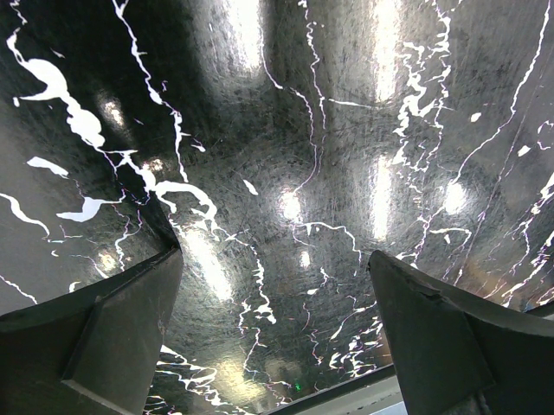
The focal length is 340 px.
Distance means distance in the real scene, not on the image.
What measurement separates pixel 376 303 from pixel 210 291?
0.414 feet

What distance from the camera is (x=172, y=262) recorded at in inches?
5.57

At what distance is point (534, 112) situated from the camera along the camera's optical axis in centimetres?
15.5

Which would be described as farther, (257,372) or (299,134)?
(257,372)

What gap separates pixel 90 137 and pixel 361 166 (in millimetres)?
104

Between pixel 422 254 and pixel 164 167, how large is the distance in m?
0.167

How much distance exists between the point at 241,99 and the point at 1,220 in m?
0.093

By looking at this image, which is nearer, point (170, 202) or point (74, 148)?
point (74, 148)

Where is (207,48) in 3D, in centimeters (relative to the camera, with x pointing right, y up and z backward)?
(-2.1, 4.7, -9.7)

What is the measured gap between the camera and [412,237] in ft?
0.644

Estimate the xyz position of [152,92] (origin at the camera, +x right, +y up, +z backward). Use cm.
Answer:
(-3.8, 3.6, -10.1)

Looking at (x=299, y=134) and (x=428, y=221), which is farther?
(x=428, y=221)

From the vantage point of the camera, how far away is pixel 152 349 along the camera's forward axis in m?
0.121

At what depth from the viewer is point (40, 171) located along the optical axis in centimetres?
10.8

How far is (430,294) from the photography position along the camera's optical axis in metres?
0.094

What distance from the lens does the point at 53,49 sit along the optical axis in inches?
3.42

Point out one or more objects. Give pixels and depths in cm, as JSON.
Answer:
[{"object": "black white-veined desk", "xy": [294, 122], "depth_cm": 12.2}]

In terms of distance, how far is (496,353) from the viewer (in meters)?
0.063
